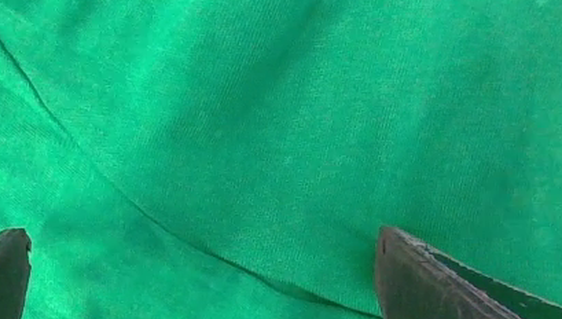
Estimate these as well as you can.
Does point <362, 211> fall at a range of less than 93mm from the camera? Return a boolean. False
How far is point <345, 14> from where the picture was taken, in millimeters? 152mm.
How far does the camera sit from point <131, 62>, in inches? 6.0in.
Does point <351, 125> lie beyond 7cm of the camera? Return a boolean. True
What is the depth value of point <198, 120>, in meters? 0.156m.
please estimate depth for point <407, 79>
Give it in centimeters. 15.4cm.
